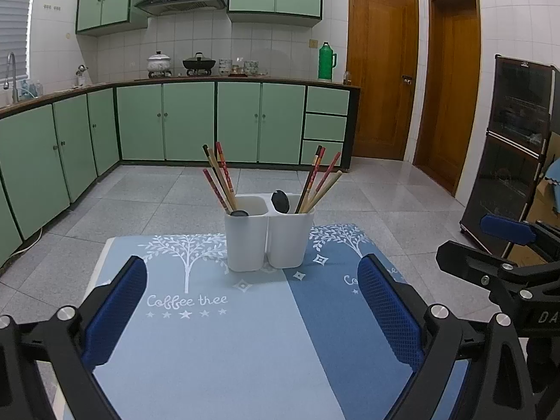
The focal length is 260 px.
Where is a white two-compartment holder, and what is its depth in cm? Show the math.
Pixel: (269, 239)
Edge pixels: (225, 233), (309, 230)
Apparent size = sqrt((309 - 225)**2 + (233 - 230)**2) = 84 px
Actual size ~ 14.2 cm
Depth = focal length * actual size / apparent size = 260 * 14.2 / 84 = 44.0 cm
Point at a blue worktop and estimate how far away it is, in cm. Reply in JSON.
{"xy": [235, 361], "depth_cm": 29.0}
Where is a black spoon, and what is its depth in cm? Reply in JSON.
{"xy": [280, 202], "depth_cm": 47.1}
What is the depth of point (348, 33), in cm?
227.7
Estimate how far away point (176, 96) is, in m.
2.073
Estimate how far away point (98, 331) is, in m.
0.066
